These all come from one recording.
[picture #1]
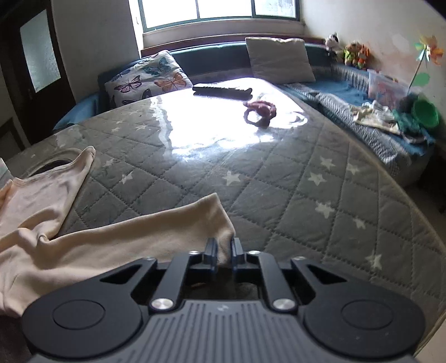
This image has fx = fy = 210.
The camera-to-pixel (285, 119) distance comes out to 34 centimetres.
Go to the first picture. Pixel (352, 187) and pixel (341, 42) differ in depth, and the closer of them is pixel (352, 187).
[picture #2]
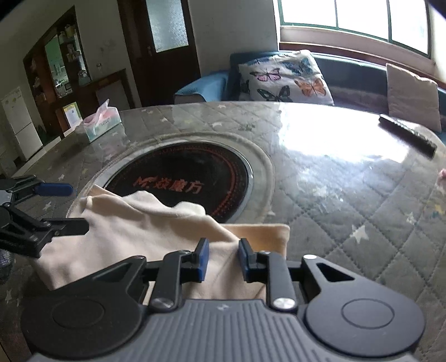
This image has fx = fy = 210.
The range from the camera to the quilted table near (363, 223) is 19 centimetres.
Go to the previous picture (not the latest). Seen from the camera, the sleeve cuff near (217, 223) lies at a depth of 16 centimetres.
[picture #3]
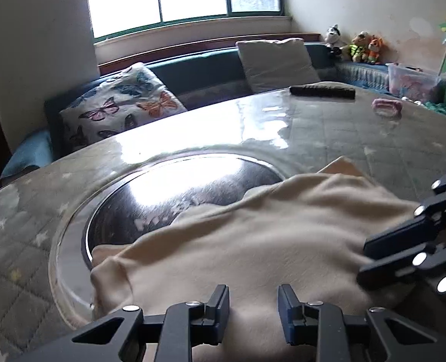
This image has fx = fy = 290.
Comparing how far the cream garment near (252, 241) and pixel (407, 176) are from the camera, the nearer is the cream garment near (252, 241).
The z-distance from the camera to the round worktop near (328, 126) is 45 centimetres.
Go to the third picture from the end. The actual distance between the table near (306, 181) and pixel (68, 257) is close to 27 centimetres.
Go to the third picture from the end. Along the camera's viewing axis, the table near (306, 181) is 23 centimetres out.
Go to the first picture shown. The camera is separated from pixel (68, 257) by 15 centimetres.
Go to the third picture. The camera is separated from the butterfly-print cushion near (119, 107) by 145 centimetres.
